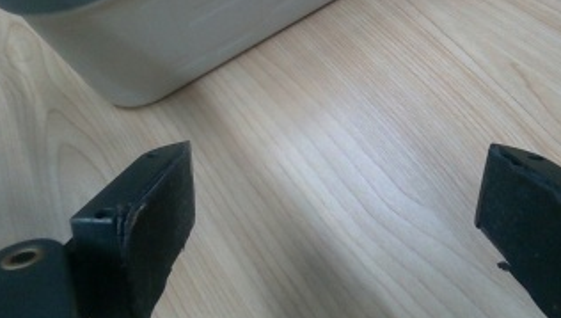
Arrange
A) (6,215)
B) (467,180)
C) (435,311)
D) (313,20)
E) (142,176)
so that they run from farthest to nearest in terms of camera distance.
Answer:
(313,20) → (6,215) → (467,180) → (435,311) → (142,176)

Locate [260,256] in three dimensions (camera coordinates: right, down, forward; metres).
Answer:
(-0.009, 0.042, 0.170)

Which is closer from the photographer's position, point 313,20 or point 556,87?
point 556,87

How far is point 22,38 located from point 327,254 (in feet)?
0.818

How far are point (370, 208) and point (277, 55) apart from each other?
10.7 cm

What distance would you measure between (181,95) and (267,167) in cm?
7.1

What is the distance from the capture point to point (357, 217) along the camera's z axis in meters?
0.172

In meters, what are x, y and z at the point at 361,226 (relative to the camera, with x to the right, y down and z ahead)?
(0.036, 0.030, 0.170)

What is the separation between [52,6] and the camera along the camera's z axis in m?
0.149

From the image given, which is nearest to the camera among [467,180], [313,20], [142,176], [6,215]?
[142,176]

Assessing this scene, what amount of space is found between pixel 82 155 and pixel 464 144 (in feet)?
0.643

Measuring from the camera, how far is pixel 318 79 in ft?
0.703

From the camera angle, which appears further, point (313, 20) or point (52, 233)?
point (313, 20)

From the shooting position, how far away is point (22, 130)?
0.223 metres

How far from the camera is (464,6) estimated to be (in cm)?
22.9

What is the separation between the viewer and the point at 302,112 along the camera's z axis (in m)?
0.204

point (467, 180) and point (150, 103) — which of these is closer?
point (467, 180)

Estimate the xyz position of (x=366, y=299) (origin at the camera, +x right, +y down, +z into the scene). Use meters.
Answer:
(0.035, 0.056, 0.155)

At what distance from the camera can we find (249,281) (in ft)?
0.541

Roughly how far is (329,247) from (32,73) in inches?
8.40

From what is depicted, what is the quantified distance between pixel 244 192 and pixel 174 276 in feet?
0.156

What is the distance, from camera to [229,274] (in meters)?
0.168

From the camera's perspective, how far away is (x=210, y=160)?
197 millimetres
